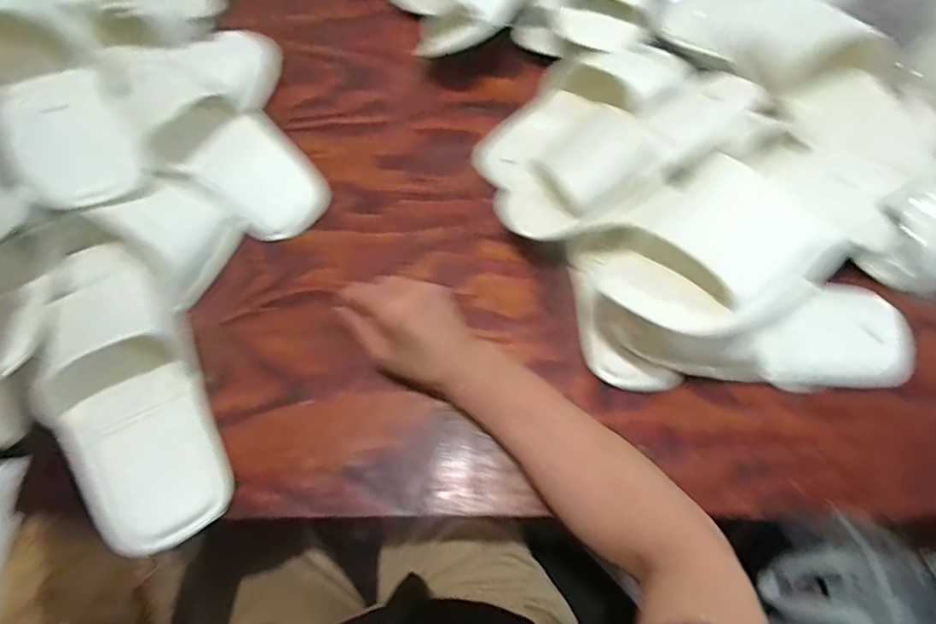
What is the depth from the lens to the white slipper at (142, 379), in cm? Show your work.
Edges: (63, 258), (210, 524)
Real size across the view ≈ 23.2 cm
Size in the image = sqrt((210 - 63)^2 + (524 - 258)^2) = 304 px
Focal length ≈ 530 px
Distance = focal length * real size / size in the image = 530 * 23.2 / 304 = 40.4 cm
